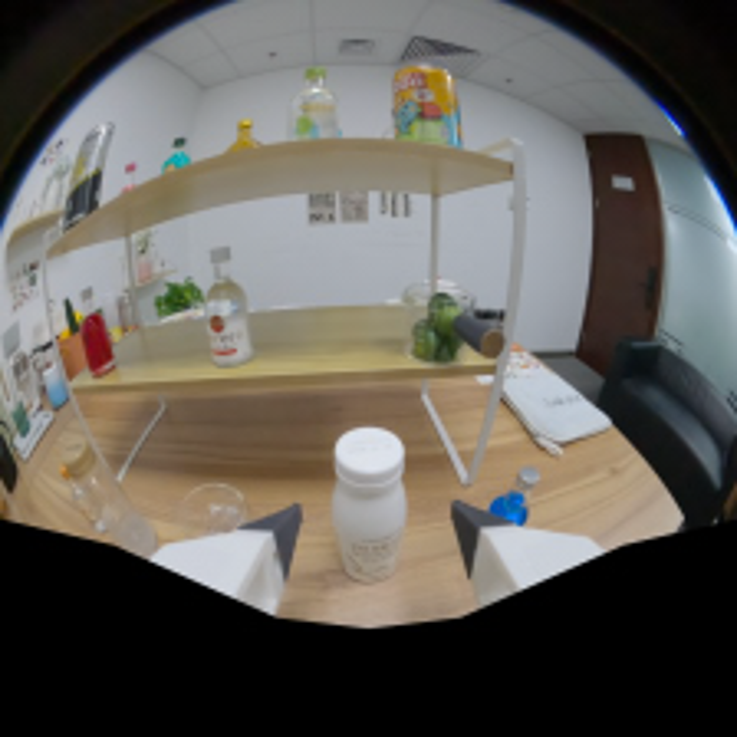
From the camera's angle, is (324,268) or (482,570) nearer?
(482,570)

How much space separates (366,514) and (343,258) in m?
1.968

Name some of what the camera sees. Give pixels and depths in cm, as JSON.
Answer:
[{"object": "white bottle", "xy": [370, 505], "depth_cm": 14.3}, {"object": "two-tier shelf", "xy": [281, 370], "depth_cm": 22.0}, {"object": "wooden worktop", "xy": [577, 485], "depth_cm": 27.7}]

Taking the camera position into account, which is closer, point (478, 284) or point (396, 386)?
point (396, 386)

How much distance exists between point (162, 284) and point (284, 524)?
6.217 feet

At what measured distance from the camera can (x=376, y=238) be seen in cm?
186.5

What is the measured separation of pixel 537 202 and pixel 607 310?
122.2 cm

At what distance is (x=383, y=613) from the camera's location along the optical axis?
0.570ft

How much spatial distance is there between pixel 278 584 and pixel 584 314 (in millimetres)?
3263

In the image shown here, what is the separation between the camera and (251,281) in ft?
6.196

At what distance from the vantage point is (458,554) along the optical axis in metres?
0.225

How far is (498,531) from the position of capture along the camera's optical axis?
0.276 ft

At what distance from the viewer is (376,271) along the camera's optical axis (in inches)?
77.84

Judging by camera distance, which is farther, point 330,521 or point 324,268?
point 324,268

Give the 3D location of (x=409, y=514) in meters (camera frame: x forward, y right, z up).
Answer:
(0.273, 0.043, -0.152)

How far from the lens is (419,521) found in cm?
26.5

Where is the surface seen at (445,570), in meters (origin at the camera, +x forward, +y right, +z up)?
(0.210, 0.071, -0.184)

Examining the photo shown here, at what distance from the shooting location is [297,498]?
0.957 ft
